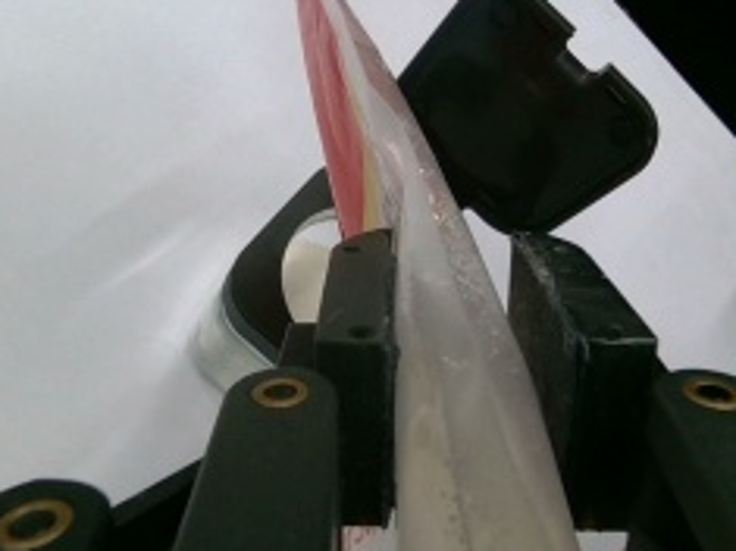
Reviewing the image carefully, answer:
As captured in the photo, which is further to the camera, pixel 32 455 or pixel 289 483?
pixel 32 455

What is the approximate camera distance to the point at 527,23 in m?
0.188

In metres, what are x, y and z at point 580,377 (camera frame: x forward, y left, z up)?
(0.079, -0.025, -0.012)

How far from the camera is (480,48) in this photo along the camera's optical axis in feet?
0.651

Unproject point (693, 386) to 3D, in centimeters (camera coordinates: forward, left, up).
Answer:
(7.5, -3.7, -1.3)

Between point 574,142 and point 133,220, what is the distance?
0.180 meters

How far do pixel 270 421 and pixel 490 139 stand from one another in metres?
0.164

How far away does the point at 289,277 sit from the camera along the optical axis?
21.5cm

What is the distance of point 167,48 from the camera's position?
31.6 centimetres

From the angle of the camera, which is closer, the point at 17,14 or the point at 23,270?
the point at 23,270

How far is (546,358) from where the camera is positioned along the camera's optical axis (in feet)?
0.294

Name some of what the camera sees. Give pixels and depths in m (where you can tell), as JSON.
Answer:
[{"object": "container", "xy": [261, 292], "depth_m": 0.211}, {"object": "pouch", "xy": [433, 311]}]

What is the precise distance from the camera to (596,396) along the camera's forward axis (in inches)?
3.11

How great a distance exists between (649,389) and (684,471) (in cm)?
1.3

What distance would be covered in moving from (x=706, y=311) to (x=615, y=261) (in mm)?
69

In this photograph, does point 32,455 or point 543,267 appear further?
point 32,455

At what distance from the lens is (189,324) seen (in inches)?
11.01

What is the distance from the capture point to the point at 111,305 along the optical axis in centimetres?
27.0
